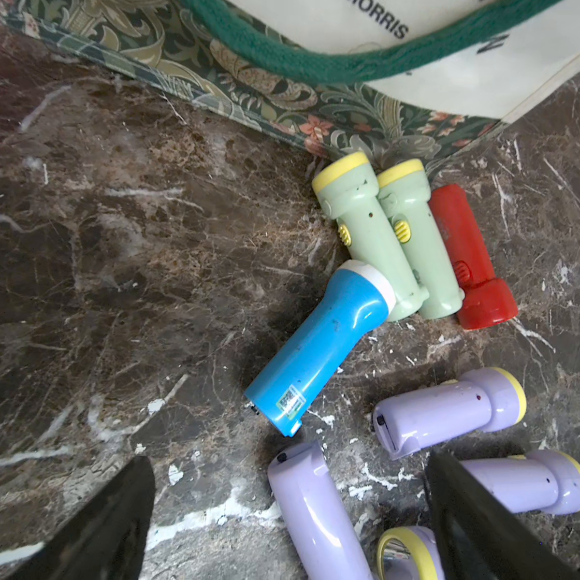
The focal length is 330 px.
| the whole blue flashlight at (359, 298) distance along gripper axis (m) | 0.127 |
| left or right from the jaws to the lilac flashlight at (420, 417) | right |
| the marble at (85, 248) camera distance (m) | 0.196 |
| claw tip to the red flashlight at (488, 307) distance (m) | 0.245 |
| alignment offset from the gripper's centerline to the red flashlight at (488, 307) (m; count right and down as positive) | [0.167, 0.046] |
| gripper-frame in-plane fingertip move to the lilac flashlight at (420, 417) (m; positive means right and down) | [0.092, 0.089] |
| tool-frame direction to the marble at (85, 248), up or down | up |
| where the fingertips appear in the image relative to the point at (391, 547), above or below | above |
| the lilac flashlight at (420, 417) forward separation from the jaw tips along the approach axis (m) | 0.102 |
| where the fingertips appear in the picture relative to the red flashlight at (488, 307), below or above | below |
